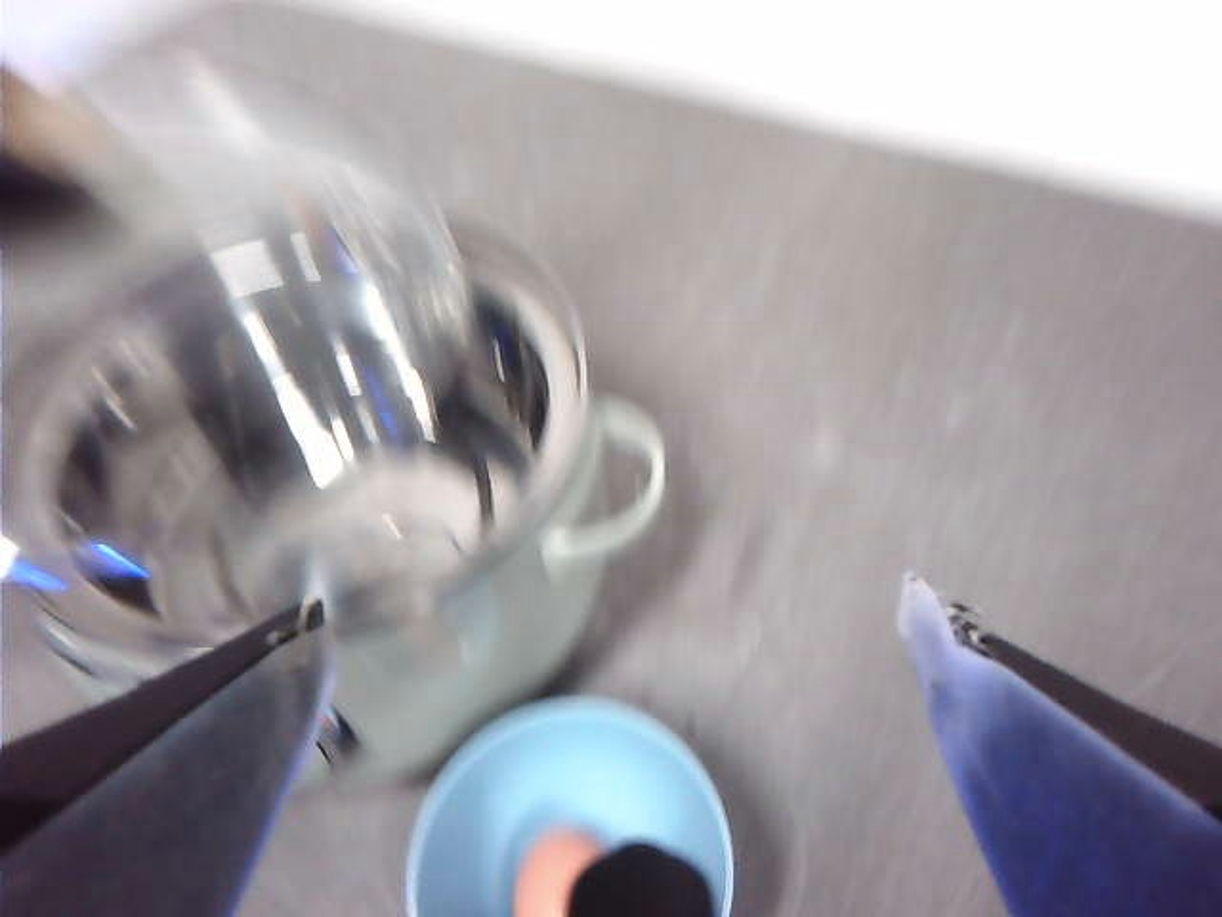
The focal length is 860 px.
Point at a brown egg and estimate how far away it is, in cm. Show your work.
Position in the image: (554, 864)
Opposite edges: (523, 859), (571, 887)
Apparent size = sqrt((571 - 523)**2 + (887 - 859)**2) = 56 px
Real size ~ 2.2 cm
Depth = focal length * real size / apparent size = 860 * 2.2 / 56 = 33.8 cm
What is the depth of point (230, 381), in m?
0.431
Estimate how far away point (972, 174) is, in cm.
68.4
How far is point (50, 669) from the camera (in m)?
0.433
